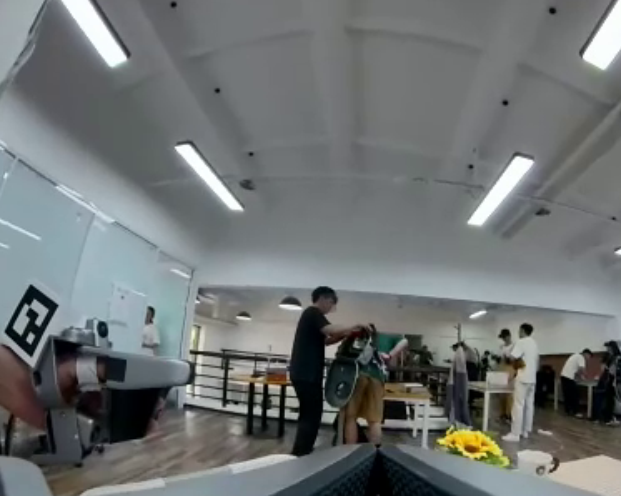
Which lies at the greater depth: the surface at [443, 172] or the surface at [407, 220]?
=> The surface at [407, 220] sits farther back.
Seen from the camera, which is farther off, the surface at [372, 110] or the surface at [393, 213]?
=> My answer is the surface at [393, 213].
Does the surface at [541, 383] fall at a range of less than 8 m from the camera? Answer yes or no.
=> yes
